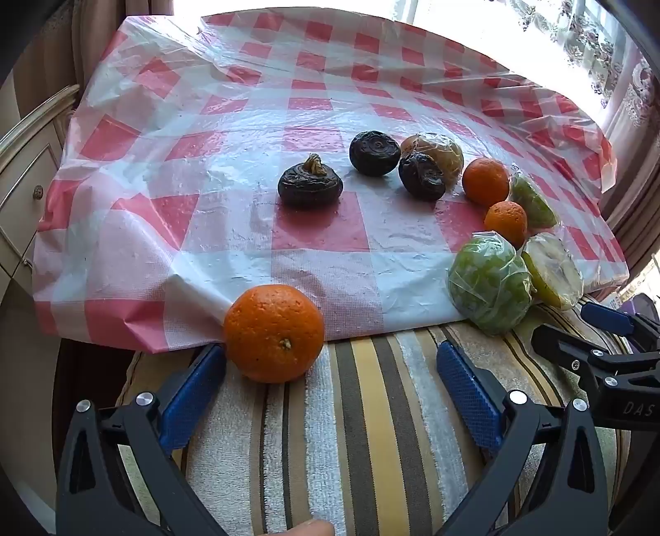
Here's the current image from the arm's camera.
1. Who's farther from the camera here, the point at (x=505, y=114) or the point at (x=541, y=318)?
the point at (x=505, y=114)
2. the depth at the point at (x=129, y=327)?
83 mm
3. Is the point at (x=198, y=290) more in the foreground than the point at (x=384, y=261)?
yes
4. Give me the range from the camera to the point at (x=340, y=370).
106 mm
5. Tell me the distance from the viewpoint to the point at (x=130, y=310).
85 mm
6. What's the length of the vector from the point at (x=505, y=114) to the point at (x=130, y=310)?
748 mm
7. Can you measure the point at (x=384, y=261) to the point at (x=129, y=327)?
137 mm
